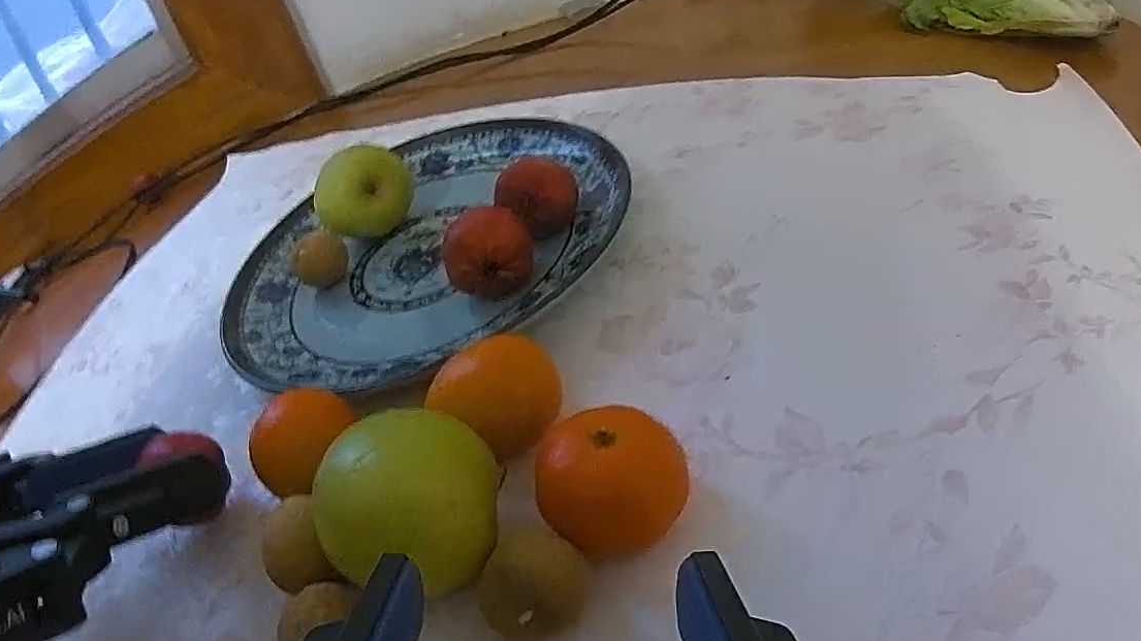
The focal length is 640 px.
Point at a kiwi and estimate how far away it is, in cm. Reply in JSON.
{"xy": [534, 581], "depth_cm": 13.2}
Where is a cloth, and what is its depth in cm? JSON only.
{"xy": [1017, 383], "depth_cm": 14.5}
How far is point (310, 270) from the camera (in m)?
0.242
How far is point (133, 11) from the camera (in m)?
0.562
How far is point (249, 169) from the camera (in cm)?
41.0
